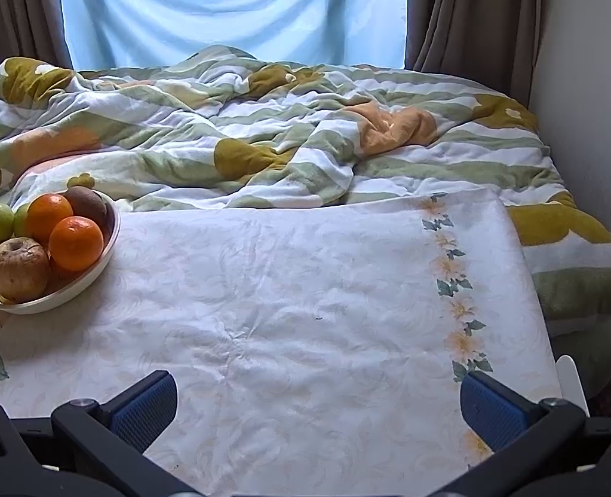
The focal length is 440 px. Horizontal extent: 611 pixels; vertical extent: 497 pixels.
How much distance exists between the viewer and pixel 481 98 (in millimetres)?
1128

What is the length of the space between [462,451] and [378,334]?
0.13 metres

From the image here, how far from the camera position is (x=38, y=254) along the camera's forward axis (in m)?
0.39

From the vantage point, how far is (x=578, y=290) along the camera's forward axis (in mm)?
560

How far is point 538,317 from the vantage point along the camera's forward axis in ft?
1.23

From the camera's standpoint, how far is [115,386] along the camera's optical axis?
1.135ft

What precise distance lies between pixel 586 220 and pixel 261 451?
0.61 m

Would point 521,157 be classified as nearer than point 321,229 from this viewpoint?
No

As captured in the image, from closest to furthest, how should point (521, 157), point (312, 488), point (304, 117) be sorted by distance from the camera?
point (312, 488)
point (521, 157)
point (304, 117)

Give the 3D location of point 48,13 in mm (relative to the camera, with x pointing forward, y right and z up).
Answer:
(1227, -915, 846)

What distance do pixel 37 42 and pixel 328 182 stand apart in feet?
4.27

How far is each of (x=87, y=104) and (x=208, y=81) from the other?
1.242ft

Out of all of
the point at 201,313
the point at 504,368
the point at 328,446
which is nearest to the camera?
the point at 328,446

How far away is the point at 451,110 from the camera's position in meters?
1.05

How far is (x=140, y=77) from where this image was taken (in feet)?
4.38

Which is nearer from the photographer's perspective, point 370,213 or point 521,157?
point 370,213

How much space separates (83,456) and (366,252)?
408mm

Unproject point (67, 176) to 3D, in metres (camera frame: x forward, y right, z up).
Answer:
(0.846, -0.508, 0.159)

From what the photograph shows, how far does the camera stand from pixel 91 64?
1.54 metres

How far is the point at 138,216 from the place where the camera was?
515 millimetres

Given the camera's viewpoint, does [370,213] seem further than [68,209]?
Yes

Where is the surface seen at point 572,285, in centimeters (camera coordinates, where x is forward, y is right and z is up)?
(56.4, 38.8, -5.0)

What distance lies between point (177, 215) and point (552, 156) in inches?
44.47
